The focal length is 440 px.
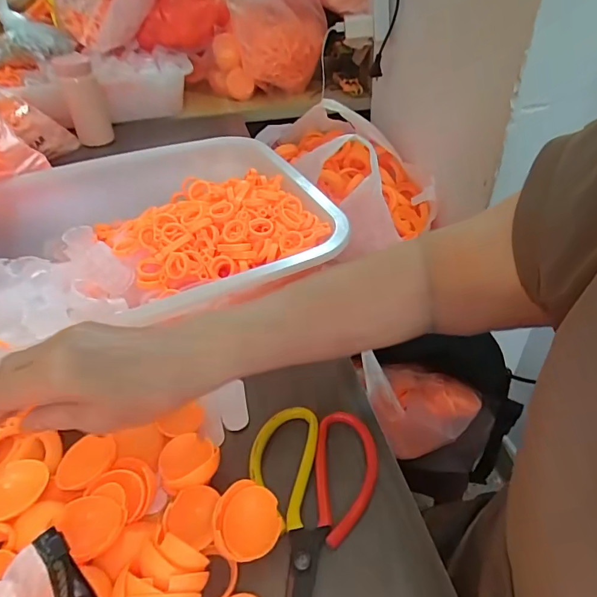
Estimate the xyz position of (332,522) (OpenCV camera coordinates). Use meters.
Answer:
(0.024, 0.148, 0.304)

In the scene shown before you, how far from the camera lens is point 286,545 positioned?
0.966ft

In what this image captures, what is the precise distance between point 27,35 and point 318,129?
20.77 inches

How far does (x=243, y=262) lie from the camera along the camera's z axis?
16.06 inches

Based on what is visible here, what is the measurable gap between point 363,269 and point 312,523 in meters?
0.176

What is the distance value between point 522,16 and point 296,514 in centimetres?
102.8

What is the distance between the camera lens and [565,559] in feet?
0.562

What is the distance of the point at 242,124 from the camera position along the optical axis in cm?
89.5

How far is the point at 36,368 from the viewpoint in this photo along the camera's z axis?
25.7cm

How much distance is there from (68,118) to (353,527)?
0.799m

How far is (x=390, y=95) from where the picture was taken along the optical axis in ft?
2.705

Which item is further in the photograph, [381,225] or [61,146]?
[61,146]

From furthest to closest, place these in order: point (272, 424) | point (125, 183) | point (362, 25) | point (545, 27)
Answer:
point (362, 25), point (125, 183), point (545, 27), point (272, 424)

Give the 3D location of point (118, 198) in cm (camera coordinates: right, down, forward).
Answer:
(-21.9, -12.5, 57.2)

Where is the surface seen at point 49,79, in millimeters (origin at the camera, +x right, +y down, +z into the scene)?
(-425, -379, 798)

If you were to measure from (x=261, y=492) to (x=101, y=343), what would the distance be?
5.53 inches

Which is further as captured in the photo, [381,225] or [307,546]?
[381,225]

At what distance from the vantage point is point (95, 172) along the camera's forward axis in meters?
0.550

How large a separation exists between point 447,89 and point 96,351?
0.831 metres

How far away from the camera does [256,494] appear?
11.99 inches

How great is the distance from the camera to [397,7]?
0.684 meters

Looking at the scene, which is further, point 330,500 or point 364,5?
point 364,5

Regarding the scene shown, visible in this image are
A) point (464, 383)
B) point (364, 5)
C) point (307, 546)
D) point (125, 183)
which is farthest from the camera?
point (364, 5)
